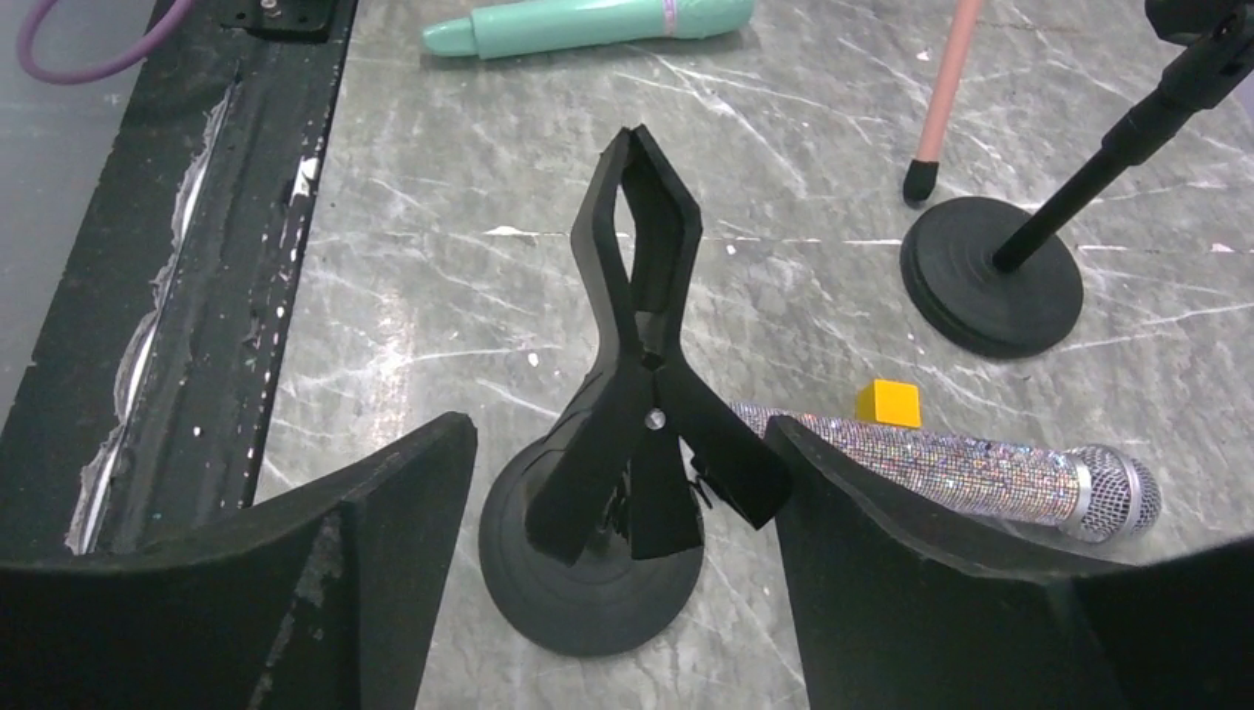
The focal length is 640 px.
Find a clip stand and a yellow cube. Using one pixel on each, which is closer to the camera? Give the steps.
Clip stand: at (589, 525), depth ≈ 11.6 cm
Yellow cube: at (886, 406), depth ≈ 34.1 cm
Compare the depths: 11.6 < 34.1
Answer: clip stand
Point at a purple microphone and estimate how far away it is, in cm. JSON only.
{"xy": [1081, 491], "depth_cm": 31.4}
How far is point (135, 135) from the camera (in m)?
0.388
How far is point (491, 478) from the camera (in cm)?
32.8
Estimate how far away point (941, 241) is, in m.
0.407
